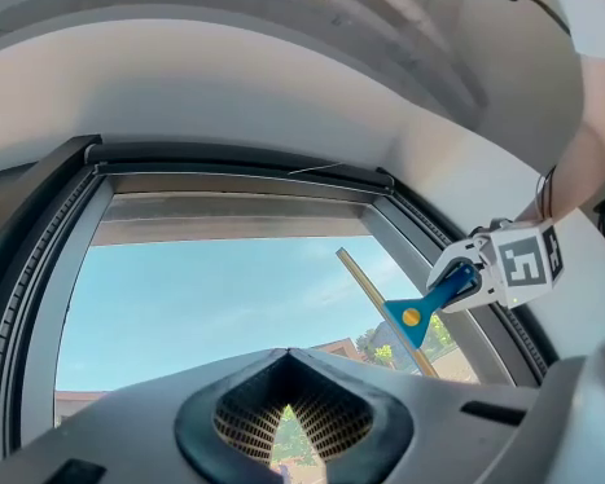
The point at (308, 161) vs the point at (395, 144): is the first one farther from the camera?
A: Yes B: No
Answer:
B
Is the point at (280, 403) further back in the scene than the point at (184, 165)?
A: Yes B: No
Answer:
B
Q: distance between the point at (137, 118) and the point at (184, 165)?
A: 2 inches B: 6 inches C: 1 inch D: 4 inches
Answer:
B
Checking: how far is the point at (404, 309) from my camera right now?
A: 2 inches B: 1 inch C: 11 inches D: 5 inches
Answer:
C
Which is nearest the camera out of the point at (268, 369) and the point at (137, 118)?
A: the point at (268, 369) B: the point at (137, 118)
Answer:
A
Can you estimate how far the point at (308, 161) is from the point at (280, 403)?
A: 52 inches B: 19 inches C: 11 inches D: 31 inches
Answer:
B
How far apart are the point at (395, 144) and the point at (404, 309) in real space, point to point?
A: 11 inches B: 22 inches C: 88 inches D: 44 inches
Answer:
B
